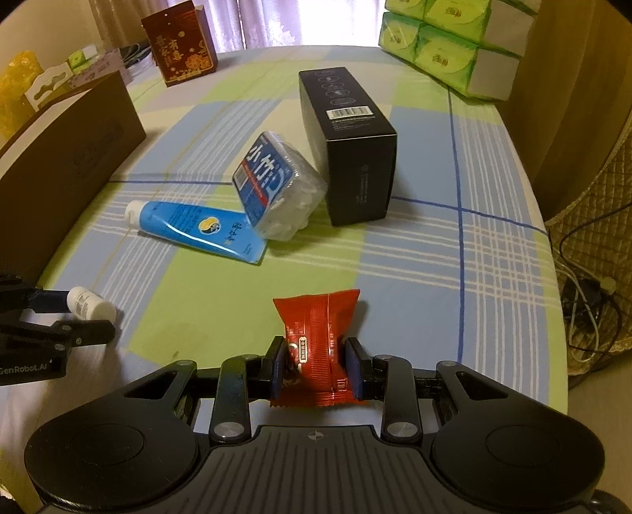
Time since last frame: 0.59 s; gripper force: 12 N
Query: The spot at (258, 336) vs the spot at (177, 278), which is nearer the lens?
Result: The spot at (258, 336).
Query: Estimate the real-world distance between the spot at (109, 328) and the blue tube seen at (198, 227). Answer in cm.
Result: 10.2 centimeters.
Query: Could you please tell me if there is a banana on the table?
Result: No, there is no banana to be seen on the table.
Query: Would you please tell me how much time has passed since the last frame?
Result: It has been 0.59 s since the last frame.
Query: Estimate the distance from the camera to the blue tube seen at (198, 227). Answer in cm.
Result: 21.4 centimeters.
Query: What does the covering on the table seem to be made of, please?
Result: Fabric, it seems.
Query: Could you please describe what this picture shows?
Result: A black gripper holds a small shiny packet over a table with a checked cloth, where a tube, boxes and other packaged items are spread out.
